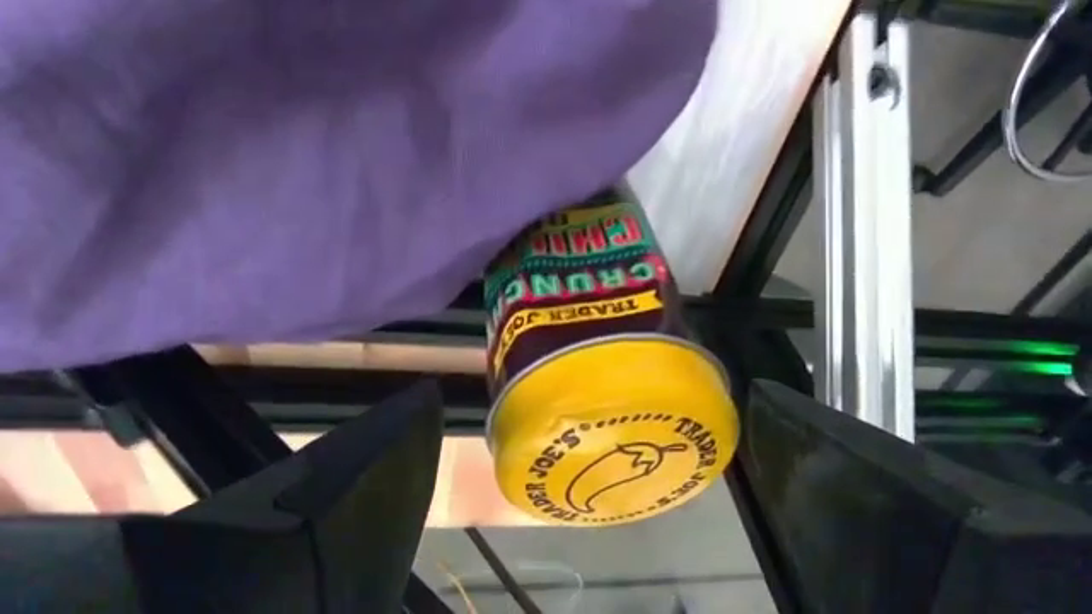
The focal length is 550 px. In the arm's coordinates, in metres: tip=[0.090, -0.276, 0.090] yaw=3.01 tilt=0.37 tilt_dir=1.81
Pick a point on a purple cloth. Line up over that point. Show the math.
Purple cloth: at (323, 154)
Spot straight below the gripper: (600, 407)
Offset right in the picture ≈ -0.050 m
Offset up in the picture ≈ 0.038 m
Picture right, in the arm's axes = (cos(yaw), sin(yaw)) = (cos(3.01), sin(3.01)) = (-0.991, 0.131)
Picture up, in the arm's axes = (-sin(yaw), cos(yaw)) = (-0.131, -0.991)
Move = offset right × picture right + offset up × picture up = -0.050 × (-0.991, 0.131) + 0.038 × (-0.131, -0.991) = (0.045, -0.044) m
New position = tip + move = (0.090, -0.276) + (0.045, -0.044) = (0.135, -0.320) m
Length of the move = √(0.045² + (-0.044)²) = 0.063 m
Lined up to begin with (within 0.02 m)? 0.063 ≥ 0.02, so no
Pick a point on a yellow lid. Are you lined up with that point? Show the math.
Yellow lid: at (611, 447)
Spot straight below the gripper: (600, 407)
Offset right in the picture ≈ 0.003 m
Offset up in the picture ≈ -0.012 m
Picture right, in the arm's axes = (cos(yaw), sin(yaw)) = (cos(3.01), sin(3.01)) = (-0.991, 0.131)
Picture up, in the arm's axes = (-sin(yaw), cos(yaw)) = (-0.131, -0.991)
Move = offset right × picture right + offset up × picture up = 0.003 × (-0.991, 0.131) + (-0.012) × (-0.131, -0.991) = (-0.001, 0.012) m
New position = tip + move = (0.090, -0.276) + (-0.001, 0.012) = (0.089, -0.264) m
Length of the move = √((-0.001)² + 0.012²) = 0.012 m
Lined up (within 0.02 m)? 0.012 < 0.02, so yes
